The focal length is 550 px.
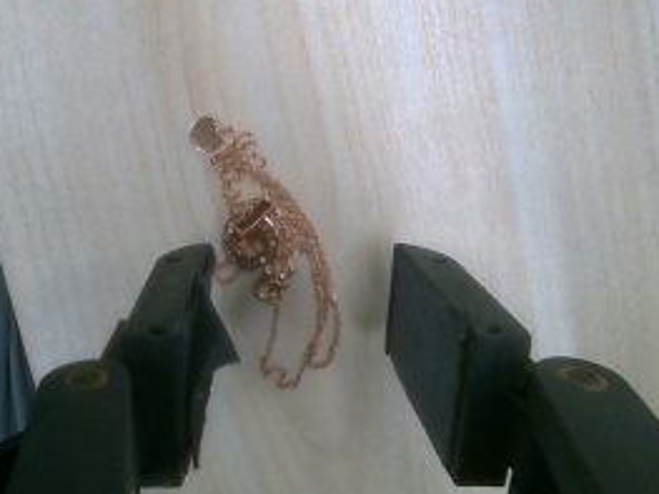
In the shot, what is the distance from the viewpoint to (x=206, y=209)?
0.372ft

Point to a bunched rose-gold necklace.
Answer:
(266, 252)

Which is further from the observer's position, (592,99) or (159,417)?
(592,99)

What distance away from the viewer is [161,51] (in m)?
0.108

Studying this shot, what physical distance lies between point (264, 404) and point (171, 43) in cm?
8.0

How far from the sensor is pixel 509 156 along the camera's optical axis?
11.7 centimetres

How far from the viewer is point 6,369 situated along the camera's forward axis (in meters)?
0.172

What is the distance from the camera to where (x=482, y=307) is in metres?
0.077

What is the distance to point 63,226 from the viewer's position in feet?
0.365

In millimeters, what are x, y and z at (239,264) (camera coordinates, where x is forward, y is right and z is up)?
(115, -20, -4)

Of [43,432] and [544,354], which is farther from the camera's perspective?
[544,354]

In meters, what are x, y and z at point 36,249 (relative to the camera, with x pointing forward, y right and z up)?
(0.111, -0.064, -0.001)

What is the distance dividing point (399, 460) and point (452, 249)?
0.049 m

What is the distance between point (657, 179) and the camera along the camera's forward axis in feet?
0.395

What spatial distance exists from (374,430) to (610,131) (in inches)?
3.10

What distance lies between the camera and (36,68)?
10.6 cm

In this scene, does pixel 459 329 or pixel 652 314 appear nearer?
pixel 459 329
